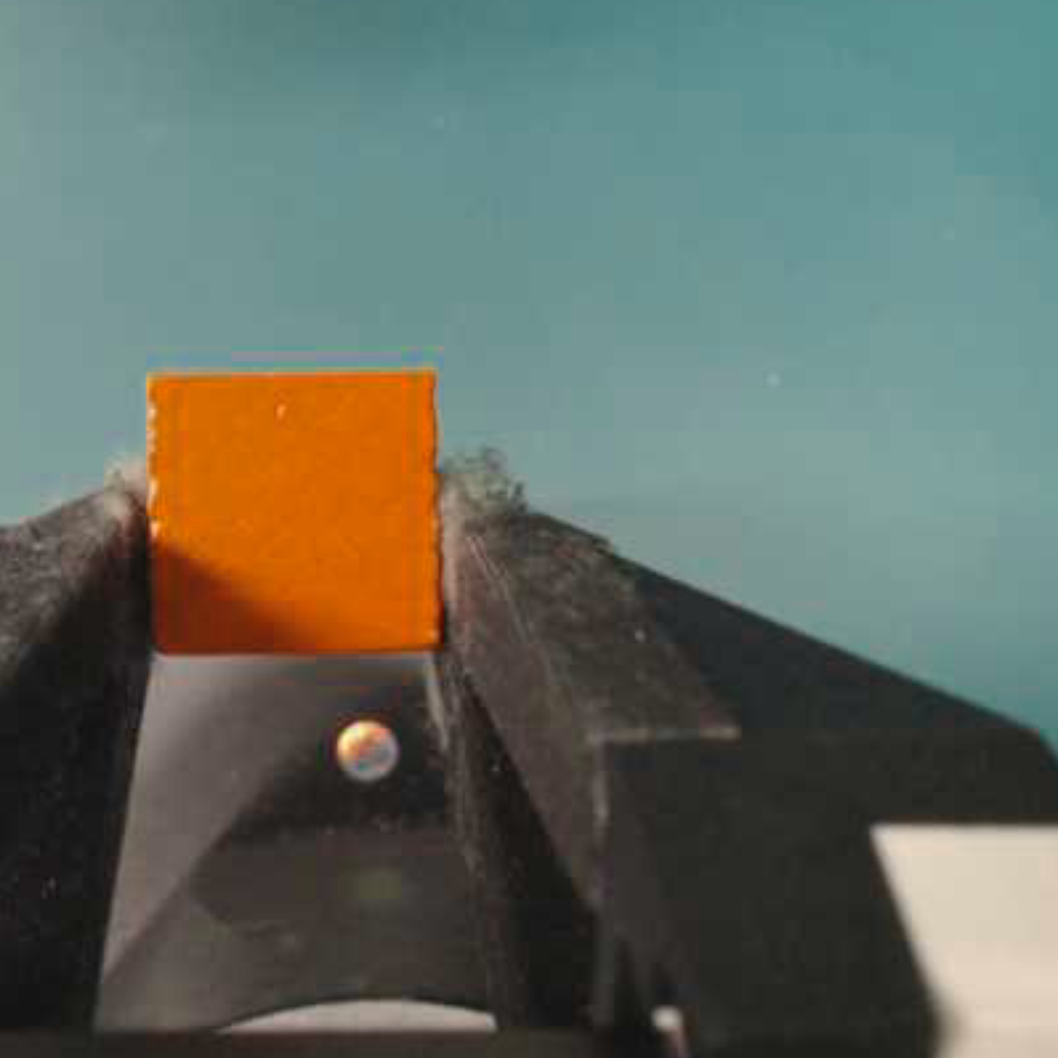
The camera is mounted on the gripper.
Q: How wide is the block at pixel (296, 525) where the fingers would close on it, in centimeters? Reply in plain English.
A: 2.5 cm wide.
